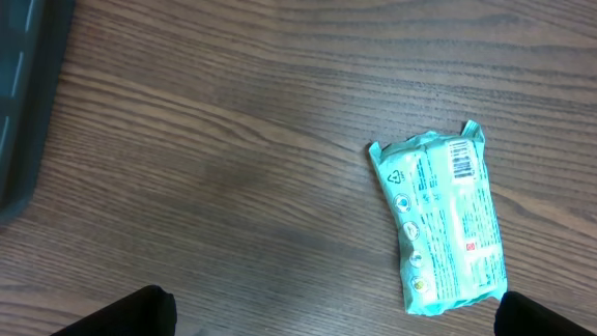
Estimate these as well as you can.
**Question:** The barcode label seen at (x=459, y=148) sideways from the fingers: how far, in meters?
**Answer:** 0.085 right

**Question:** Relative to the hand, does the teal packet seen at (x=431, y=170) fall on the left or right?
**Answer:** right

**Question:** Distance from the jaw tips to the teal packet seen at (x=431, y=170) along the approach axis, in meters?
**Answer:** 0.135

**Question:** How far does the hand need to go straight ahead to be even with the barcode label seen at (x=459, y=148), in meters?
**Answer:** 0.142

